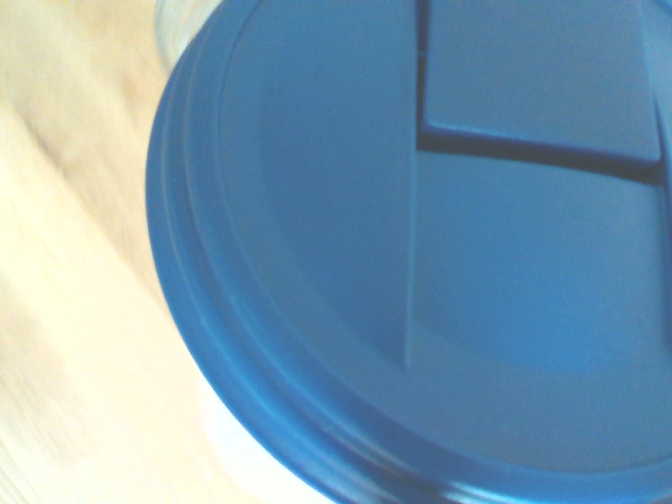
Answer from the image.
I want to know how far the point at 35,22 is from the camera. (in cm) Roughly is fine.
roughly 27 cm

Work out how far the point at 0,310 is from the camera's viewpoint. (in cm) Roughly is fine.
roughly 27 cm

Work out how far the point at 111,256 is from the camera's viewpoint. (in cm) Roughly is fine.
roughly 28 cm

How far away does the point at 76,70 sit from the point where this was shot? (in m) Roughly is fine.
roughly 0.27 m

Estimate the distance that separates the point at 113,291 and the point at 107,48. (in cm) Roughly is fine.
roughly 10 cm

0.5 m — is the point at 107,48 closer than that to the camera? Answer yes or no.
yes

